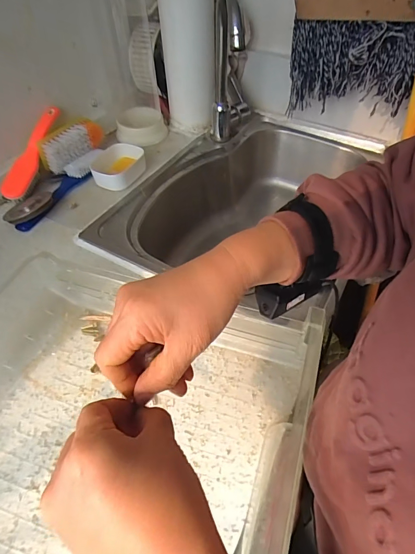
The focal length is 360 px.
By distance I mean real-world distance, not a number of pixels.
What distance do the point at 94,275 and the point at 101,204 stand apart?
0.240 meters

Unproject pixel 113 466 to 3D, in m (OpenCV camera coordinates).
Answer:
(-0.046, 0.095, 0.199)

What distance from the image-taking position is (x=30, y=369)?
1.569 feet

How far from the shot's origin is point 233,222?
866 millimetres

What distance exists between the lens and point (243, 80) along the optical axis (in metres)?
0.823

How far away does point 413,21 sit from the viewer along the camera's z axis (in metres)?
0.546

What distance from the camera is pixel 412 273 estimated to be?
0.709 ft

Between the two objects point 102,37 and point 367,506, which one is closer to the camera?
point 367,506

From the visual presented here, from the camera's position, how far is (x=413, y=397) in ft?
0.670

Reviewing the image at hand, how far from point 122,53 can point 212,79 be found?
200 millimetres

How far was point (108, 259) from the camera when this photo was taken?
585 mm

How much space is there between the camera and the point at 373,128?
0.740 m

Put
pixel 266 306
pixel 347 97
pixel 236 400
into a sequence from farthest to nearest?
pixel 347 97
pixel 236 400
pixel 266 306

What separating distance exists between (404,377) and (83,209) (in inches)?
23.05

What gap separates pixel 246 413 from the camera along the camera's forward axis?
1.413 feet

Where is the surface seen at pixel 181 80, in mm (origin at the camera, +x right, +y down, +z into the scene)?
(-50, -397, 705)

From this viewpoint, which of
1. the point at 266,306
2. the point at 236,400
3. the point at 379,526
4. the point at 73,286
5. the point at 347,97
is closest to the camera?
the point at 379,526

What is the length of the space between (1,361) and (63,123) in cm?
45.2

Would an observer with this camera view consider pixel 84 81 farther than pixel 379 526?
Yes

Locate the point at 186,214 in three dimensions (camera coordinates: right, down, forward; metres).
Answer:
(-0.041, -0.135, 0.764)

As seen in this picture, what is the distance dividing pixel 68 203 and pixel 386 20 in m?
0.635

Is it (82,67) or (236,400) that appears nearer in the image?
(236,400)

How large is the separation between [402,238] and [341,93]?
1.626 ft
